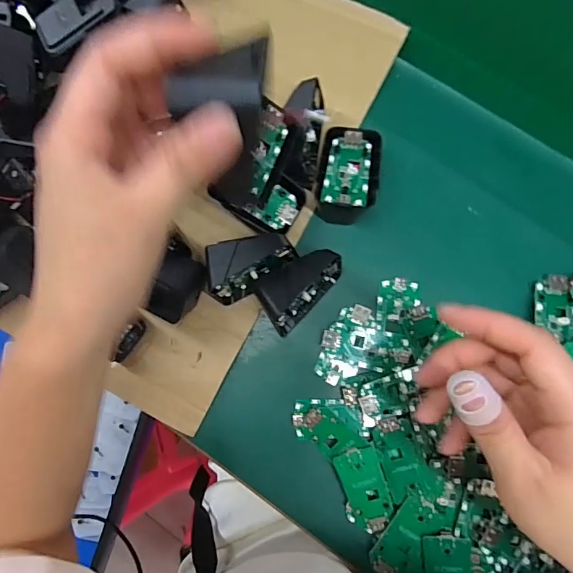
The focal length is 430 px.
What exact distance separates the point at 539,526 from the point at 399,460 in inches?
4.98

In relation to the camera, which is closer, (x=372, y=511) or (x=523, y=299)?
(x=372, y=511)

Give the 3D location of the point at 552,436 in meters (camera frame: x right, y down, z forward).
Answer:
(0.119, 0.069, 0.202)

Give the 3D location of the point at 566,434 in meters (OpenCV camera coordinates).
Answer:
(0.122, 0.067, 0.199)

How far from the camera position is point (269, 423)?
1.101 ft

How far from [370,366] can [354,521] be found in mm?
120

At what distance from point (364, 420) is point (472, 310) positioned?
0.454ft

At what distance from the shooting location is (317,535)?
0.32 m

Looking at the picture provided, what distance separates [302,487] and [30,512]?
0.640 ft

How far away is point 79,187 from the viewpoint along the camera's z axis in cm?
16.7

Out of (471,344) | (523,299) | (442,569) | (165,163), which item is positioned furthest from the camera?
(523,299)

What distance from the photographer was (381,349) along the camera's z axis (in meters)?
0.34

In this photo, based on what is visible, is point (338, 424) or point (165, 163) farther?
point (338, 424)

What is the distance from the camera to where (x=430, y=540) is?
1.015ft

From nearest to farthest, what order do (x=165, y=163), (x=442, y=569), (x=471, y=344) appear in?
(x=165, y=163)
(x=471, y=344)
(x=442, y=569)

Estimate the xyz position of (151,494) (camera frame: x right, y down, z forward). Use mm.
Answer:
(-284, 438, 838)

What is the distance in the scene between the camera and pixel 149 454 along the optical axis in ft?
2.80

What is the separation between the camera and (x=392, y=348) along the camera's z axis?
33.8 cm

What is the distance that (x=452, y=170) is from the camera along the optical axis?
36.0 centimetres

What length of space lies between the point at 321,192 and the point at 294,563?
27.5 centimetres

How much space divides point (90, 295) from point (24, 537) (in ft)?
0.58

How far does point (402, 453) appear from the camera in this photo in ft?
1.06

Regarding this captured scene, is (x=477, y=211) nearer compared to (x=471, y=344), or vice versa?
(x=471, y=344)
